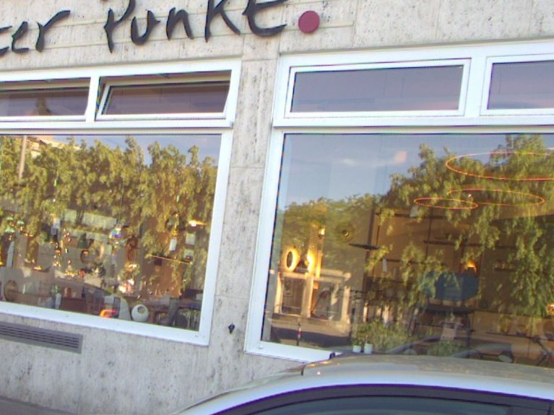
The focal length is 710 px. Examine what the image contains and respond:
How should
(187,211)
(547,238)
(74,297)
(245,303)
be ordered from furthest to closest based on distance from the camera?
1. (547,238)
2. (187,211)
3. (74,297)
4. (245,303)

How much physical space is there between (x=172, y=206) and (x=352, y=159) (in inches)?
122

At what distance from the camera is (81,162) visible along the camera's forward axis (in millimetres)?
15768

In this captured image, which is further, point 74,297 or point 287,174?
point 74,297

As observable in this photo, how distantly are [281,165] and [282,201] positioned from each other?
0.44 m

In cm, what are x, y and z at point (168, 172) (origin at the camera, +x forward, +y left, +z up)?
(1243, 188, 61)

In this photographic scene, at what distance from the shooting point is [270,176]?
6.66 meters

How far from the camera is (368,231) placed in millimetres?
11778

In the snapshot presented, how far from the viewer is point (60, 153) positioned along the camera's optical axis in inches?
584

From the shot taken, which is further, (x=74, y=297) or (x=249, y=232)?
(x=74, y=297)

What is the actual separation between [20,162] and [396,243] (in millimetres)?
10055

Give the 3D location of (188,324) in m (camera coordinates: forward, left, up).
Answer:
(7.24, 0.89, -1.14)

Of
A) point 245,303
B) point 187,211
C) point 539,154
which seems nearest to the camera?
point 245,303

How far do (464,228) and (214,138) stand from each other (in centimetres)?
1090

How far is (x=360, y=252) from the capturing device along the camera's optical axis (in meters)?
11.7

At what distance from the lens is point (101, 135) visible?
725 cm

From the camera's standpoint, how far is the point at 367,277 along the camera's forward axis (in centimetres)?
1188

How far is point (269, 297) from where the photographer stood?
21.6 feet

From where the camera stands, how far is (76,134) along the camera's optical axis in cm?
737

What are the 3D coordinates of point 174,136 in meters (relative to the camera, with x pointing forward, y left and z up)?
(6.95, 1.00, 0.67)

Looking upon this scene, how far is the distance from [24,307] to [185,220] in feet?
19.7

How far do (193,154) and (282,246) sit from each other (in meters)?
6.42

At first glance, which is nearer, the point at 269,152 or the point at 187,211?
the point at 269,152
